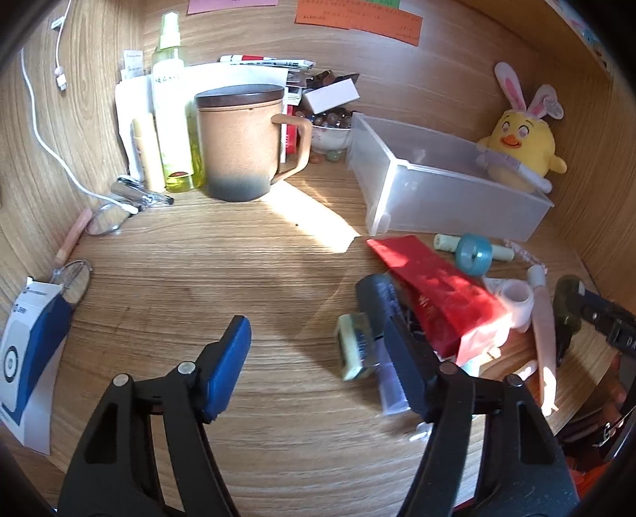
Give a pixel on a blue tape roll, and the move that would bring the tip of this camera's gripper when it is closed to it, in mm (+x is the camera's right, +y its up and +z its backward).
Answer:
(473, 255), offset (135, 37, -49)

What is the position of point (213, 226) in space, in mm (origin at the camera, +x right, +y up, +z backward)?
(-99, 30, -218)

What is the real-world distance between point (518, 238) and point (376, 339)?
277mm

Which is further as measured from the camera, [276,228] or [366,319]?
[276,228]

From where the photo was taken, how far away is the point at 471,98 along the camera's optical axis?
13.37 inches

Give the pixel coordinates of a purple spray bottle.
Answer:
[382,338]

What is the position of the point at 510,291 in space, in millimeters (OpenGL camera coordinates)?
(165, -29, -158)

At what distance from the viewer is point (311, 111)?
0.304 m

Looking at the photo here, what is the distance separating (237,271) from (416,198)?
0.543 ft

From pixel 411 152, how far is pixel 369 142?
0.135 metres

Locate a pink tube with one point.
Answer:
(543,330)

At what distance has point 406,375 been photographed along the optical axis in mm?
81

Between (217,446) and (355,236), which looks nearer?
(217,446)

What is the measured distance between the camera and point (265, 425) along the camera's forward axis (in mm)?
108

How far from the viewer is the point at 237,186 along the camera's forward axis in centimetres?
23.0

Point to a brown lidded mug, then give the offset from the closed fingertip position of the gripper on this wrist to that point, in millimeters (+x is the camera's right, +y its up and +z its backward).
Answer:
[243, 143], offset (-67, 138, -67)

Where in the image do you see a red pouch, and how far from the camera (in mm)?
(437,294), 137 mm

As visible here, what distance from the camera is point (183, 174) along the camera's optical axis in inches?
9.59

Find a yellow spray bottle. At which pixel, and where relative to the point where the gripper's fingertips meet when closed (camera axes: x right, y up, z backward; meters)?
(173,103), offset (-0.149, 0.194, -0.053)

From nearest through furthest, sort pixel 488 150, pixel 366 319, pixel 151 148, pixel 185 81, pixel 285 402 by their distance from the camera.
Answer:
pixel 285 402 < pixel 366 319 < pixel 185 81 < pixel 151 148 < pixel 488 150

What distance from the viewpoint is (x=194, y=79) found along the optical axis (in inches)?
7.43

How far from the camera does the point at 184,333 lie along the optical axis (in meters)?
0.141

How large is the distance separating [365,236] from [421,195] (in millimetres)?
66
